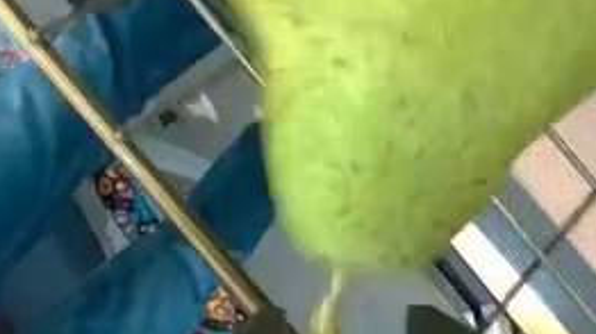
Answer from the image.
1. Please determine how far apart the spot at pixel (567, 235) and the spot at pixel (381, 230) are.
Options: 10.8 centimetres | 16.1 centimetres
16.1 centimetres
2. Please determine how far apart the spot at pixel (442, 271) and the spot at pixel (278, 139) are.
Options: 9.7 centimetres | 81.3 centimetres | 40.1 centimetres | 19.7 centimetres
19.7 centimetres
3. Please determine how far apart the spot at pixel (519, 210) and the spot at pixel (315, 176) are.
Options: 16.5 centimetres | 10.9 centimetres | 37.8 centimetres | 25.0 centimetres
16.5 centimetres
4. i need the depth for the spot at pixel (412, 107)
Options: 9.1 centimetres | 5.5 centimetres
9.1 centimetres
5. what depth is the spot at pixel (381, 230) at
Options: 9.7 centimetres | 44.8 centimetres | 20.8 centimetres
9.7 centimetres
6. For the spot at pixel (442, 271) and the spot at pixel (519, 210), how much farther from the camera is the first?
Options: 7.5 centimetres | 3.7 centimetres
3.7 centimetres
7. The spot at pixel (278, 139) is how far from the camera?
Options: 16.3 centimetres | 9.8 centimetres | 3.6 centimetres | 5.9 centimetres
9.8 centimetres
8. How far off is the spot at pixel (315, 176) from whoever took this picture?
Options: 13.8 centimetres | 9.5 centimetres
9.5 centimetres
